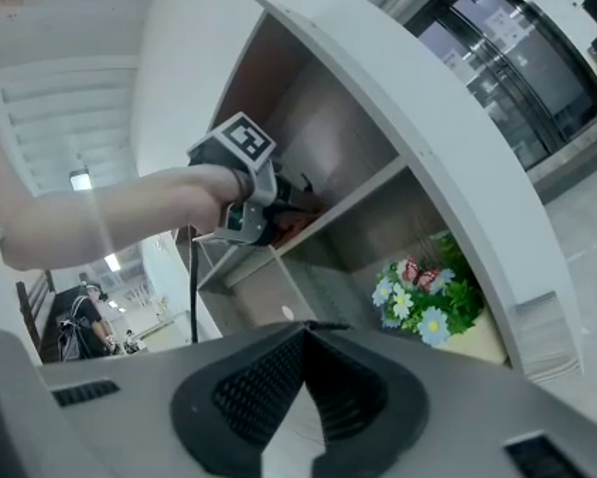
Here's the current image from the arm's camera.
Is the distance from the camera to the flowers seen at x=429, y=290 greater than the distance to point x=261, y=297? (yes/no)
No.

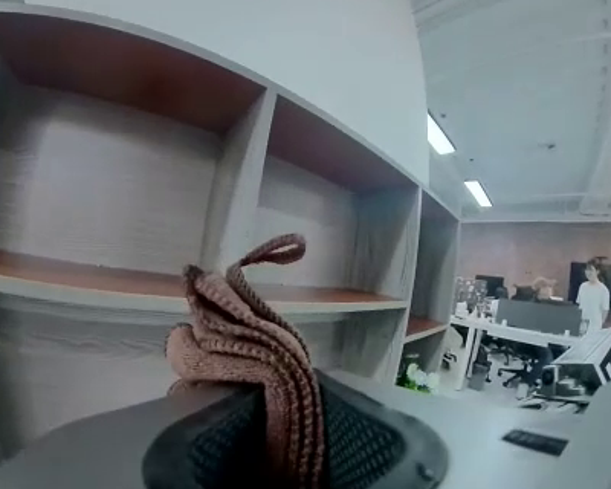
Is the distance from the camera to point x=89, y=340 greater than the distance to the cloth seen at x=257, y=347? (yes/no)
Yes.

